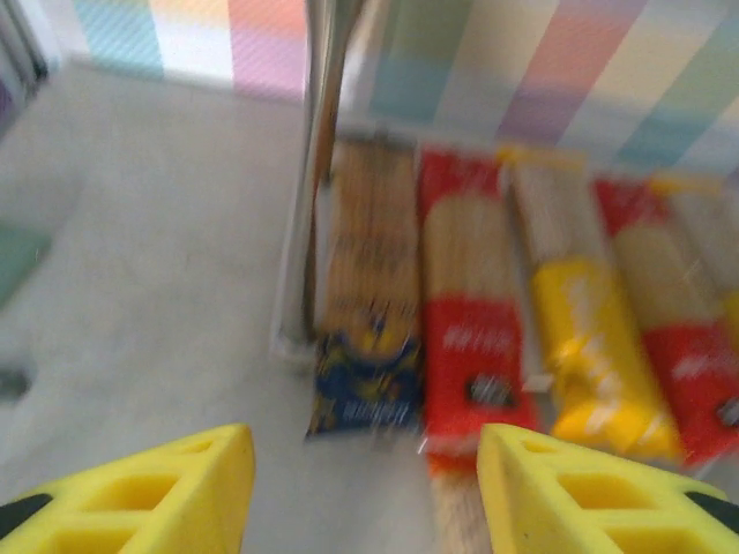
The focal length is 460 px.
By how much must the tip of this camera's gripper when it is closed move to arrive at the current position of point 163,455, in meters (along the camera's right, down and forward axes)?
(-0.034, -0.006, -0.018)

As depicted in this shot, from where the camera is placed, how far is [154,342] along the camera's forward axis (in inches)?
15.15

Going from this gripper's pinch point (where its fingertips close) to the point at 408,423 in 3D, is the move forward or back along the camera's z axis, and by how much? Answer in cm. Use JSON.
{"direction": "forward", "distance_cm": 19.8}

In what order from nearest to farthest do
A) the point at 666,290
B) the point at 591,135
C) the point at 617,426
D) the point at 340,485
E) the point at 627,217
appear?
the point at 617,426 → the point at 340,485 → the point at 666,290 → the point at 627,217 → the point at 591,135

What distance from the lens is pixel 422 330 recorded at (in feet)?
1.097

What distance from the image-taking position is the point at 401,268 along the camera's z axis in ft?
1.157

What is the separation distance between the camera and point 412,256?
1.194ft

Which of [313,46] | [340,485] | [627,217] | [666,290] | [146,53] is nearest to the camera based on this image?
[313,46]

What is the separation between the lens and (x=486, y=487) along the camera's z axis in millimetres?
89

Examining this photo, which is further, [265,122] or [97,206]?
[265,122]

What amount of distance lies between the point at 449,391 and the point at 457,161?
0.228 metres

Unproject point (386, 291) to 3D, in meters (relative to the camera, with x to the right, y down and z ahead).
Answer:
(0.017, 0.010, 0.337)

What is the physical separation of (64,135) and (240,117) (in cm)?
19.1

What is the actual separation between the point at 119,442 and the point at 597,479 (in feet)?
1.184

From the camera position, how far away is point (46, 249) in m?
0.413

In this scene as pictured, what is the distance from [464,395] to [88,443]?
0.279 m

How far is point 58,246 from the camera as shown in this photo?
0.417m

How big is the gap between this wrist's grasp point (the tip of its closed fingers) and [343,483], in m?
0.286

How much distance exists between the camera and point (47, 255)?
411mm

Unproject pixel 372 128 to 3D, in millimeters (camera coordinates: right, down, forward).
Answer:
(12, -191, 578)

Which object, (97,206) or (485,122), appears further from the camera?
(485,122)

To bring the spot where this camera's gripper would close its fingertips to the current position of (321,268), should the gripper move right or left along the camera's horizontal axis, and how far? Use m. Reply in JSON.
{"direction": "left", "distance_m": 0.034}

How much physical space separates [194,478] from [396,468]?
0.324 metres

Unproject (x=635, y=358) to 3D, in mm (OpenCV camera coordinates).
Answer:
(199, 58, 328)

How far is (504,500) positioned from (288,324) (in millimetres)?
245

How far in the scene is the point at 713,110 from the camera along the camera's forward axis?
56.0 cm

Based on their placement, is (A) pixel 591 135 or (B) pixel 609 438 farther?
(A) pixel 591 135
